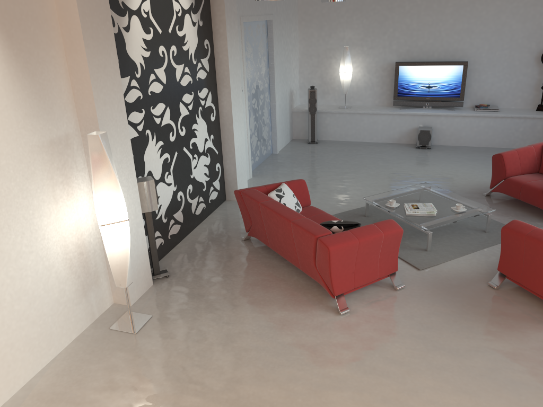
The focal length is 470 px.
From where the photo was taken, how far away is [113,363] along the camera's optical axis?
3.82m

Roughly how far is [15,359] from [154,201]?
1.83 meters

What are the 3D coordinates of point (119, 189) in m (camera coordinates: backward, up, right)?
(-3.77, 0.11, -1.22)

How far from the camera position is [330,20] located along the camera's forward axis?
32.0ft

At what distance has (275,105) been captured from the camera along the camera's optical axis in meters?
8.93

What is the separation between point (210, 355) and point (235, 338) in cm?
28

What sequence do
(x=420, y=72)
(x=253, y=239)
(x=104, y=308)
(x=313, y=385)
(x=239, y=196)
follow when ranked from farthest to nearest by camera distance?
(x=420, y=72) → (x=253, y=239) → (x=239, y=196) → (x=104, y=308) → (x=313, y=385)

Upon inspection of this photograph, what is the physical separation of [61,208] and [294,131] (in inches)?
274

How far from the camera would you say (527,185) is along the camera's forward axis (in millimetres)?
6105

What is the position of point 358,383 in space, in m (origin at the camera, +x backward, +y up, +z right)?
(-3.51, -1.35, 0.65)

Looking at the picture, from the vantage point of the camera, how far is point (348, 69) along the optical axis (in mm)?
9642

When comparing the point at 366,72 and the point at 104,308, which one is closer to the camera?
the point at 104,308

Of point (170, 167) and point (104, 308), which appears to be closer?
point (104, 308)

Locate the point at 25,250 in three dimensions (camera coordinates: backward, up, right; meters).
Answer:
(-3.54, -0.36, -1.85)

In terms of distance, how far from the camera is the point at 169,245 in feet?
18.3

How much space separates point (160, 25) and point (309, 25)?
18.3 feet

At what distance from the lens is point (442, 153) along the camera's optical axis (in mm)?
8876

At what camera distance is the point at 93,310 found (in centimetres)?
436

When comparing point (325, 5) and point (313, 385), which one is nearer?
point (313, 385)

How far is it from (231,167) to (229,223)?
0.97 m

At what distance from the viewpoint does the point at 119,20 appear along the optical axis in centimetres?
435

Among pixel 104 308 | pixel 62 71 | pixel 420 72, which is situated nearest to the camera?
pixel 62 71

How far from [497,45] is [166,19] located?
6751mm
